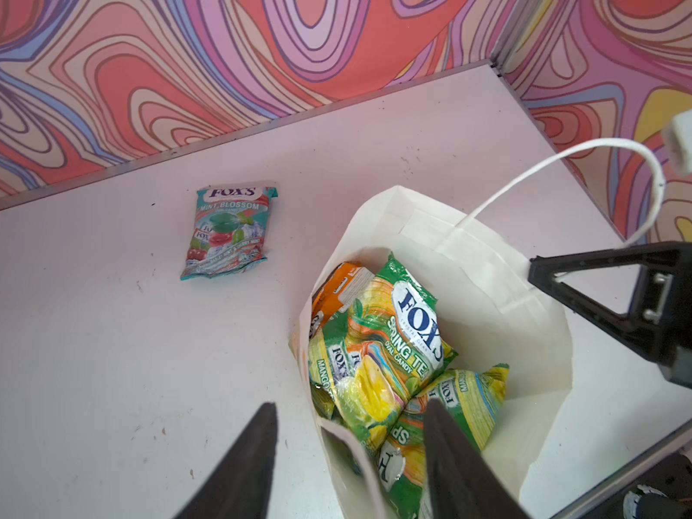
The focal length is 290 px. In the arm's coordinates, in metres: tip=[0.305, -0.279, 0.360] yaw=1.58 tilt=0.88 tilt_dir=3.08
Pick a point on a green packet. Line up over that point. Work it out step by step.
Green packet: pixel (379, 350)
Spot straight below the gripper: (327, 403)
Error right in the image: about 0.044 m
Error up in the image: about 0.039 m
Image right, in the arm's axes = (cos(yaw), sin(yaw)) = (cos(1.58), sin(1.58)) = (-0.009, 1.000)
Image up, in the arm's axes = (-sin(yaw), cos(yaw)) = (-1.000, -0.009)
Move = error right * image right + error up * image up = 0.044 * (-0.009, 1.000) + 0.039 * (-1.000, -0.009) = (-0.039, 0.044) m
New position = tip + move = (0.305, -0.279) + (-0.039, 0.044) = (0.266, -0.235) m
Distance to move = sqrt((-0.039)^2 + 0.044^2) = 0.059 m
Lined up before the move (within 0.02 m)? 0.059 >= 0.02, so no
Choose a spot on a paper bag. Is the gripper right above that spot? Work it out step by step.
Paper bag: pixel (500, 321)
Spot straight below the gripper: (327, 403)
Error right in the image: about 0.156 m
Error up in the image: about 0.062 m
Image right, in the arm's axes = (cos(yaw), sin(yaw)) = (cos(1.58), sin(1.58)) = (-0.009, 1.000)
Image up, in the arm's axes = (-sin(yaw), cos(yaw)) = (-1.000, -0.009)
Move = error right * image right + error up * image up = 0.156 * (-0.009, 1.000) + 0.062 * (-1.000, -0.009) = (-0.063, 0.155) m
New position = tip + move = (0.305, -0.279) + (-0.063, 0.155) = (0.242, -0.124) m
Distance to move = sqrt((-0.063)^2 + 0.155^2) = 0.167 m
Lined up (within 0.02 m)? 0.167 >= 0.02, so no
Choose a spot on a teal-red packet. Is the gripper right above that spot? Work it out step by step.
Teal-red packet: pixel (232, 210)
Spot straight below the gripper: (327, 403)
Error right in the image: about -0.151 m
Error up in the image: about 0.257 m
Image right, in the arm's axes = (cos(yaw), sin(yaw)) = (cos(1.58), sin(1.58)) = (-0.009, 1.000)
Image up, in the arm's axes = (-sin(yaw), cos(yaw)) = (-1.000, -0.009)
Move = error right * image right + error up * image up = -0.151 * (-0.009, 1.000) + 0.257 * (-1.000, -0.009) = (-0.256, -0.153) m
New position = tip + move = (0.305, -0.279) + (-0.256, -0.153) = (0.049, -0.432) m
Distance to move = sqrt((-0.256)^2 + (-0.153)^2) = 0.298 m
Lined up (within 0.02 m)? 0.298 >= 0.02, so no
